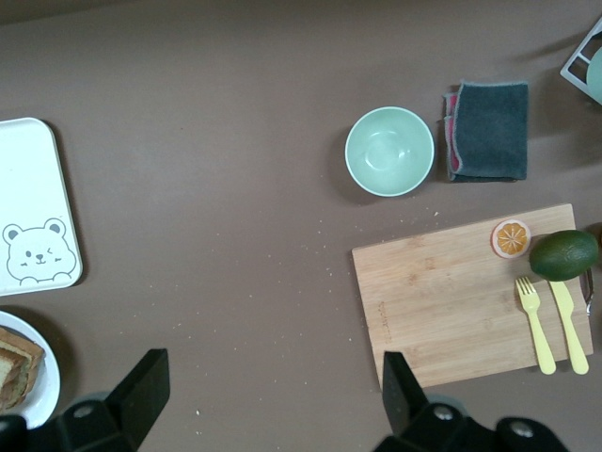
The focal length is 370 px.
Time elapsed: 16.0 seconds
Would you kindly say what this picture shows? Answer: It shows a tabletop seen from above with food, tableware and a wooden cutting board, with black gripper fingers at the bottom.
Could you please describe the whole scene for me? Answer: A grey-brown tabletop scattered with small crumbs holds a wooden cutting board with an avocado, an orange slice piece, and a yellow fork and knife. Above the board are a mint green bowl and folded dark cloths, while a white tray with a bear drawing and a white plate of bread sit on the left. Black gripper parts are visible along the bottom edge.
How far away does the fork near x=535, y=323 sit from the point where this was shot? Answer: 54.4 centimeters
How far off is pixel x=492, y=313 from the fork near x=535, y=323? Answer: 6.5 centimeters
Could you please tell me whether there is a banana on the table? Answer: No, there isn't.
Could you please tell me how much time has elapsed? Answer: 16.0 seconds
